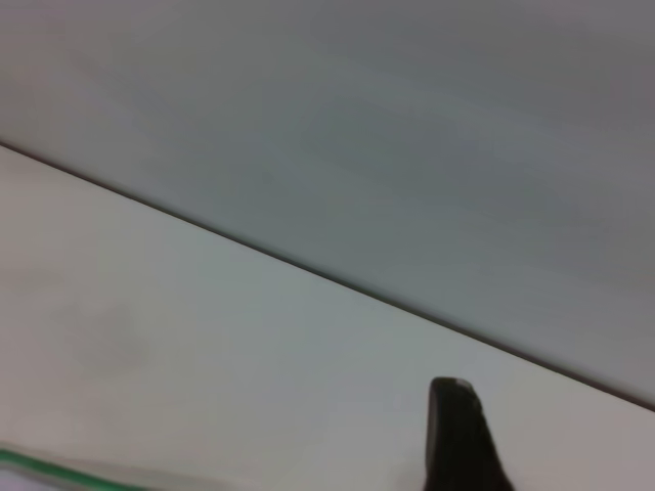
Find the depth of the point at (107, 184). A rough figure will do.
748 mm
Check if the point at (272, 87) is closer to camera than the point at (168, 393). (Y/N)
Y
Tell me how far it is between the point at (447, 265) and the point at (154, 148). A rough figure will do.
322 mm
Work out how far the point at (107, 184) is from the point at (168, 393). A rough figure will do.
279 mm
